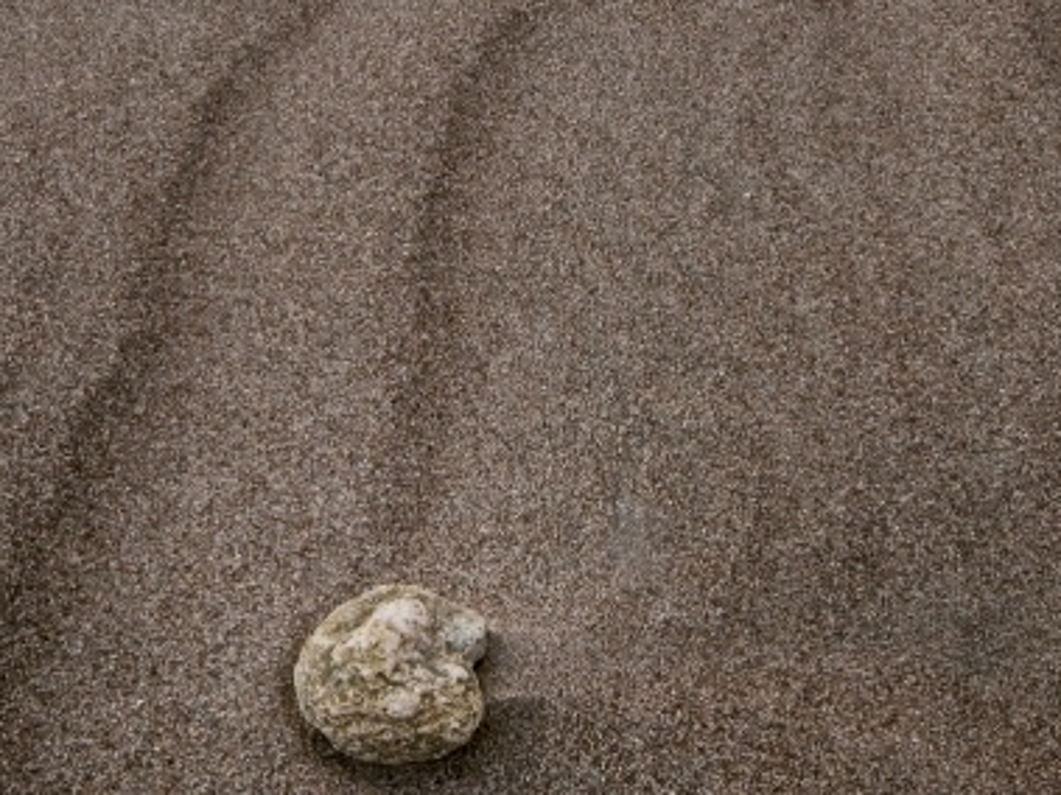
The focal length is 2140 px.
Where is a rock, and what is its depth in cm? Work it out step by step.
Location: (393, 676)
Edges: (300, 701), (482, 650)
Size in pixels = sqrt((482 - 300)**2 + (701 - 650)**2) = 189 px
True size ~ 6.8 cm
Depth = focal length * true size / size in pixels = 2140 * 6.8 / 189 = 77.0 cm
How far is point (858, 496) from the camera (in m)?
0.873
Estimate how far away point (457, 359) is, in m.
0.911
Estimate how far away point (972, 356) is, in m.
0.931
